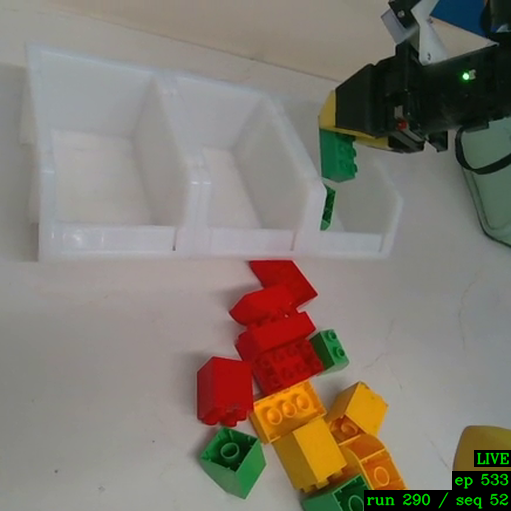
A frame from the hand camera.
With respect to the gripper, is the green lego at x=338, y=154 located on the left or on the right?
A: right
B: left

A

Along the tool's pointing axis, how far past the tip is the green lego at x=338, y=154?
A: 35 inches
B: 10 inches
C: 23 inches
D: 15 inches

D

